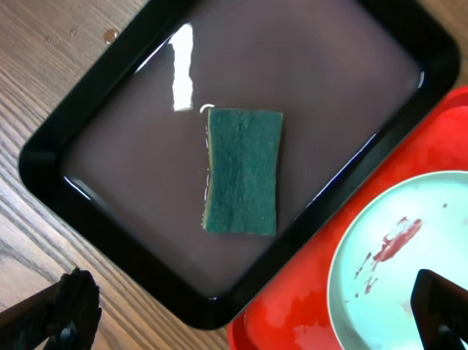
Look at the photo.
If the sponge were picked up and set down at the black tray @ [418, 34], it would have traveled across the image to the right.
In this photo, the way the sponge must go, left or right, to reach the white plate @ [466, 228] is right.
In image terms, the vertical direction the black tray @ [418, 34] must move to reach the sponge is down.
